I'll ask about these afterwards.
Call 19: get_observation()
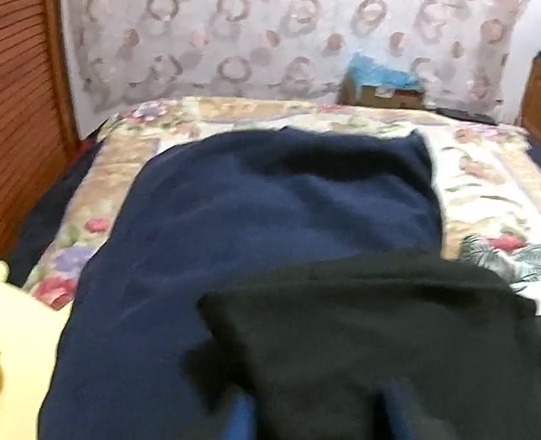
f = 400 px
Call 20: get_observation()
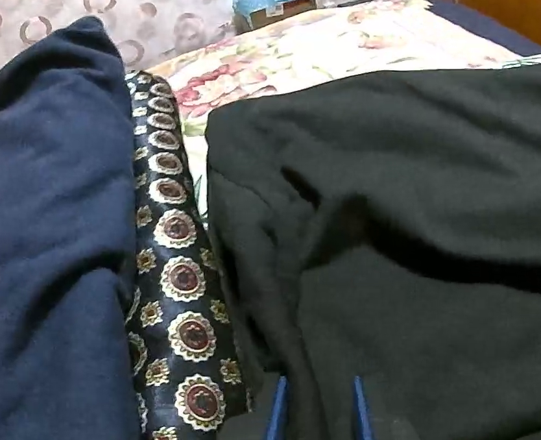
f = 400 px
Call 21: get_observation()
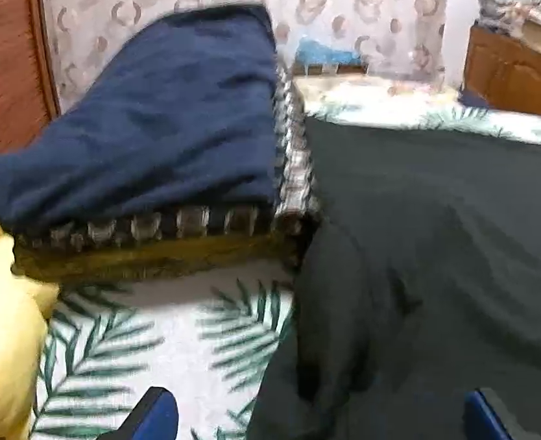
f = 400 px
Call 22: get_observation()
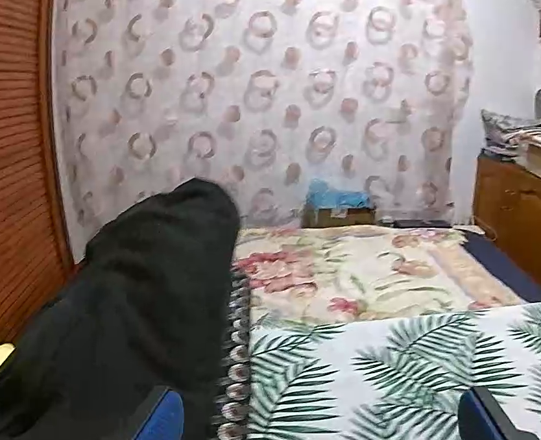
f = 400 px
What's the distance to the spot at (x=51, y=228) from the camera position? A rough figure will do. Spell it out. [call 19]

Twenty-six inches

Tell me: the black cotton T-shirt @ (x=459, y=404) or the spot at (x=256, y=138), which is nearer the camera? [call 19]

The black cotton T-shirt @ (x=459, y=404)

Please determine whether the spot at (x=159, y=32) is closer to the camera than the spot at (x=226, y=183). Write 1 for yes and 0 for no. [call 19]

0

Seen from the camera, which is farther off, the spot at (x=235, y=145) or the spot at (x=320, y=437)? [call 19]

The spot at (x=235, y=145)

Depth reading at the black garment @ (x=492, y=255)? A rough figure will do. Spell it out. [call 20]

Five inches

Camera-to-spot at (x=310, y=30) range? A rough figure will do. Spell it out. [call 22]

Seventy-two inches

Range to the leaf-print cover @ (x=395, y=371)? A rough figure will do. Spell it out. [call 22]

Thirteen inches

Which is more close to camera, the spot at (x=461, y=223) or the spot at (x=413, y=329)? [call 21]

The spot at (x=413, y=329)

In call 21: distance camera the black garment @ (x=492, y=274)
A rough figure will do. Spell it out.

Seven inches

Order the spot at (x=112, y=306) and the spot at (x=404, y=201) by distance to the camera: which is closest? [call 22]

The spot at (x=112, y=306)

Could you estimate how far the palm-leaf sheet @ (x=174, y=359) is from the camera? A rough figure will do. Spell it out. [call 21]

Six inches

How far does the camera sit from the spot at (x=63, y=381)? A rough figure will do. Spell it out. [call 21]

Six inches

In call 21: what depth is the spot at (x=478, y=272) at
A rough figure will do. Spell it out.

Seven inches

